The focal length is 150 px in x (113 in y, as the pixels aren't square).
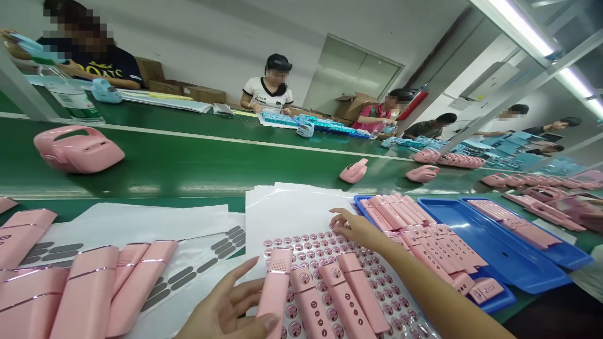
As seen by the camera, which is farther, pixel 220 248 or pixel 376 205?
pixel 376 205

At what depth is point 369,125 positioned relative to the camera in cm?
170.4

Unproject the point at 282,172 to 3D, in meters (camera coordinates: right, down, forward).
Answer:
(-0.156, 0.013, 1.669)

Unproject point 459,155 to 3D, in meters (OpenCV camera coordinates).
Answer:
(1.392, -0.183, 1.242)

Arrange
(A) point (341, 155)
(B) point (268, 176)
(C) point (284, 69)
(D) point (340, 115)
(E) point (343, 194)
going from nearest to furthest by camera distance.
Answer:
(E) point (343, 194), (C) point (284, 69), (A) point (341, 155), (B) point (268, 176), (D) point (340, 115)

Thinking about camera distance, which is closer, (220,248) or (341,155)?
(220,248)

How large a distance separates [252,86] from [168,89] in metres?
1.448

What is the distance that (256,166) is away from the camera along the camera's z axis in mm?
1572

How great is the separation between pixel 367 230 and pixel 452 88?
12.917 feet

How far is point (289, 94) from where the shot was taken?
1358 millimetres

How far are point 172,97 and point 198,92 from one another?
1374mm

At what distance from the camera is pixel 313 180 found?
1.736 meters

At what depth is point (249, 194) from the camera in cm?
39.8

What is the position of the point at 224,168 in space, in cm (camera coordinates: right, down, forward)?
(-74.5, -5.3, 152.6)

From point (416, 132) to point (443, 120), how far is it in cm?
33.9

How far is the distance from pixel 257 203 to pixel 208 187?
0.479 ft

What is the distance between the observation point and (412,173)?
73.7 cm

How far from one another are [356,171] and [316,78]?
10.239ft

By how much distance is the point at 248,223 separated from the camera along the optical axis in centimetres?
32.0

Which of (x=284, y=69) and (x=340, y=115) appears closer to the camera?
(x=284, y=69)

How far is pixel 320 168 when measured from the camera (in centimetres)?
160.5

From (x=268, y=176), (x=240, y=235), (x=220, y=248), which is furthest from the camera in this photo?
(x=268, y=176)

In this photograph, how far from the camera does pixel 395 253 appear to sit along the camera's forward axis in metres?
0.249
